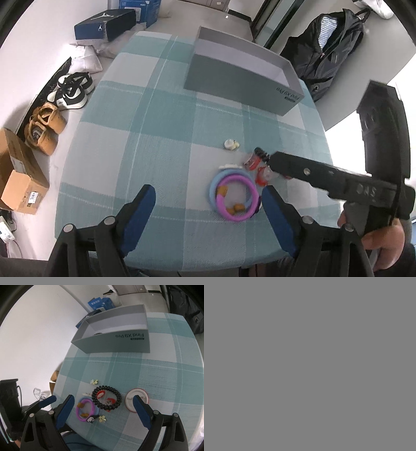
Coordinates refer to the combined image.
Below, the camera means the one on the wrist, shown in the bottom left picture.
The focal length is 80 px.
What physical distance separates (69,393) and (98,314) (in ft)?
0.80

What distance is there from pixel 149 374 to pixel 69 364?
24.6 cm

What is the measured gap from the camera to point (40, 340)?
62.1cm

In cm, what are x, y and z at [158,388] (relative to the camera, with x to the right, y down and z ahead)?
(9.2, 2.5, 10.8)

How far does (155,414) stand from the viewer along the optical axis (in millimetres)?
63

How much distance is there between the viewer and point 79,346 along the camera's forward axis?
19.2cm

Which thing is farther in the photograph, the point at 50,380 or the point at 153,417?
the point at 50,380

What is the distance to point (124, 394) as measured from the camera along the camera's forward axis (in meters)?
0.14

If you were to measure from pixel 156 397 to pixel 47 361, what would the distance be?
3.371ft

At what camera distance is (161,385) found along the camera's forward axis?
0.350 feet

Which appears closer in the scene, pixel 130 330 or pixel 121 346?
pixel 130 330

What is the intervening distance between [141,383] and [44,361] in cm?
99.2

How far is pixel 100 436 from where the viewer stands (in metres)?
0.13

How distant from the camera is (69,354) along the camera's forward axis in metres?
0.28

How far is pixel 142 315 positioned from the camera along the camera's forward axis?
0.13 m

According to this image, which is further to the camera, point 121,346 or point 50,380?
point 50,380

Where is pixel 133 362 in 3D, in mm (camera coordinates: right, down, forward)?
(59, -22, 149)
